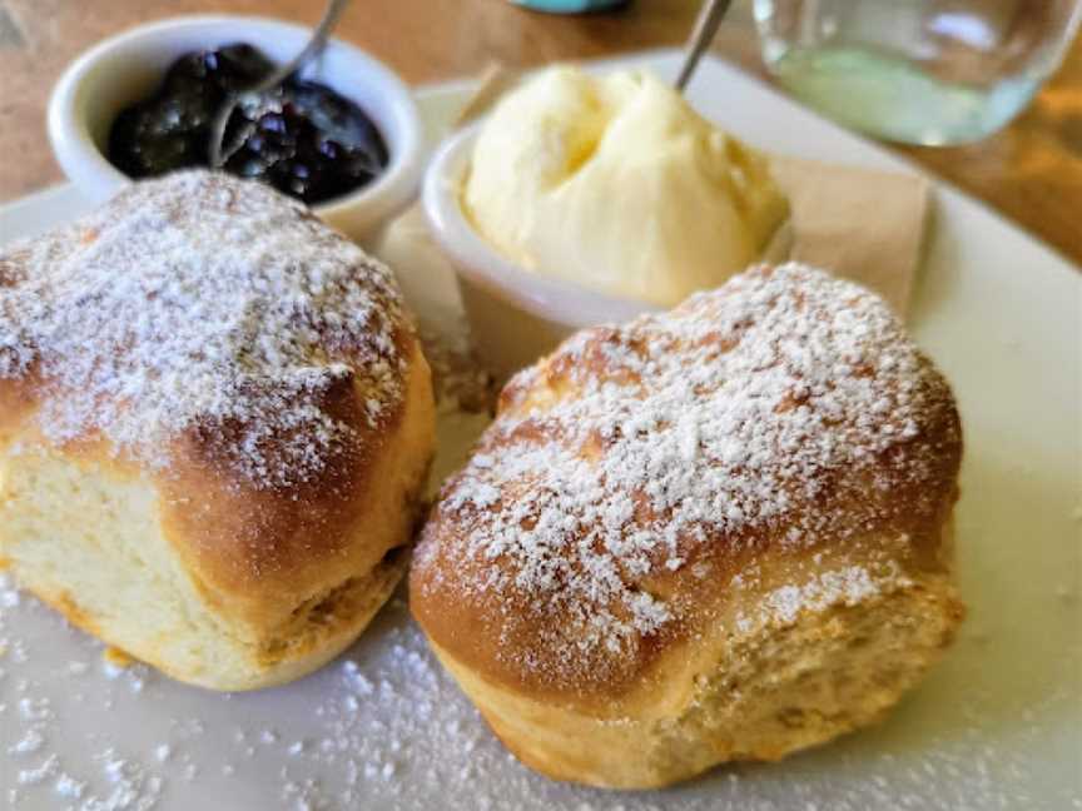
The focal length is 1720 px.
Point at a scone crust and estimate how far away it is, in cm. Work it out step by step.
Pixel: (708, 561)
Edge pixels: (422, 625), (933, 366)
Size in pixels = sqrt((933 - 422)^2 + (625 - 366)^2) = 573 px
Real size ≈ 8.2 cm
Depth = focal length * real size / size in pixels = 1720 * 8.2 / 573 = 24.6 cm
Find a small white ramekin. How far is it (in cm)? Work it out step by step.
Pixel: (274, 38)
Edge pixels: (60, 83), (421, 132)
Size in pixels = sqrt((421 - 60)^2 + (132 - 83)^2) = 364 px
Real size ≈ 6.8 cm
Depth = focal length * real size / size in pixels = 1720 * 6.8 / 364 = 32.1 cm
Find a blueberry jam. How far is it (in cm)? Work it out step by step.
Pixel: (254, 133)
Edge pixels: (124, 110), (385, 148)
Size in pixels = sqrt((385 - 124)^2 + (148 - 110)^2) = 264 px
Real size ≈ 4.8 cm
Depth = focal length * real size / size in pixels = 1720 * 4.8 / 264 = 31.3 cm
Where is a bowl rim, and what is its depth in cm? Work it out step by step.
Pixel: (107, 175)
Edge pixels: (54, 93), (422, 138)
Size in pixels = sqrt((422 - 54)^2 + (138 - 93)^2) = 371 px
Real size ≈ 6.7 cm
Depth = focal length * real size / size in pixels = 1720 * 6.7 / 371 = 31.1 cm
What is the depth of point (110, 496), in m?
0.248
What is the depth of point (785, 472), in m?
0.245
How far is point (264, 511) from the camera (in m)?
0.243
